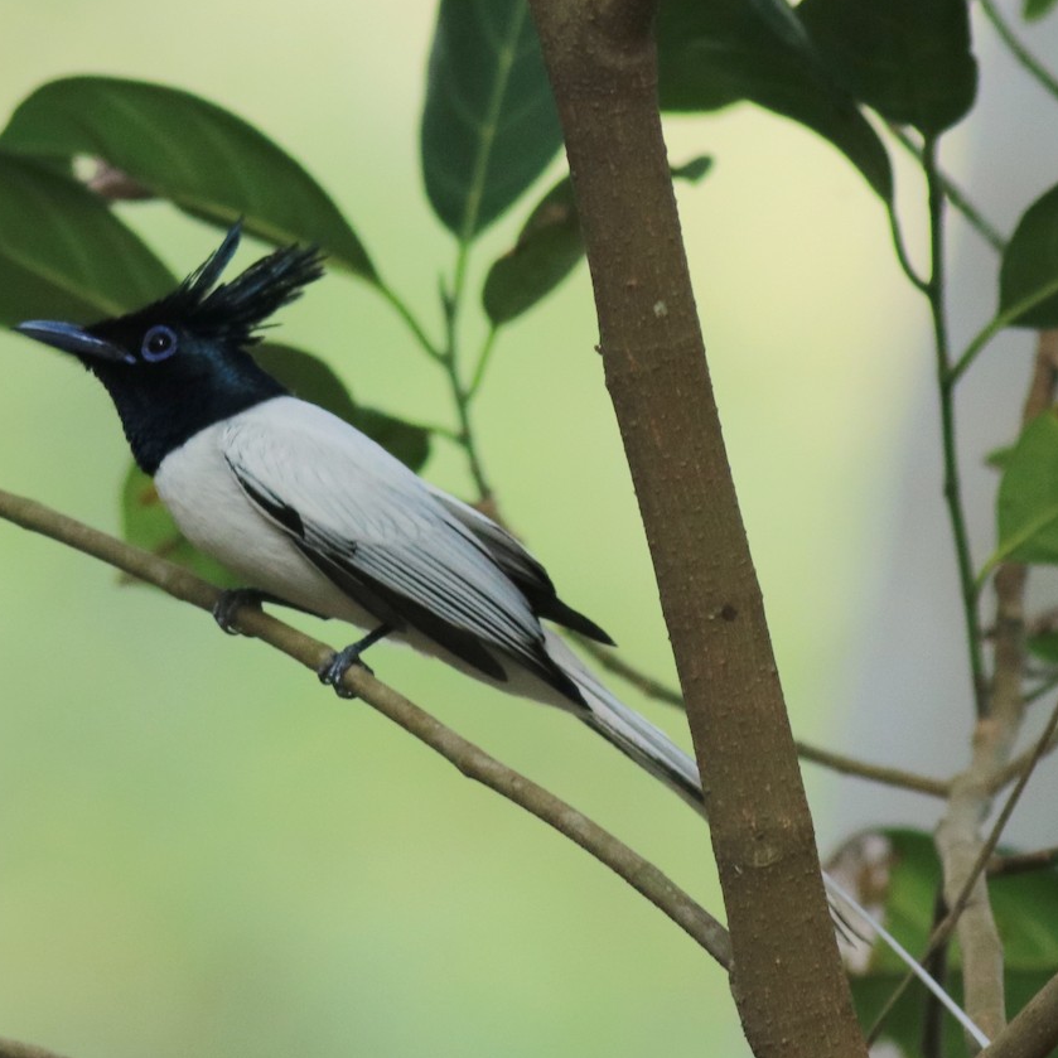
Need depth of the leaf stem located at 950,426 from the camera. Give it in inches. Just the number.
19.5

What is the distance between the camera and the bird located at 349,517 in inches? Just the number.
21.3

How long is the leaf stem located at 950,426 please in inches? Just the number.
4.4

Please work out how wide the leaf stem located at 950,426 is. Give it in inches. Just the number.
0.1

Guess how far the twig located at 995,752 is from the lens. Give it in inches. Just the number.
20.9

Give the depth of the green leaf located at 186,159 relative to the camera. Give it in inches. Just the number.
21.0

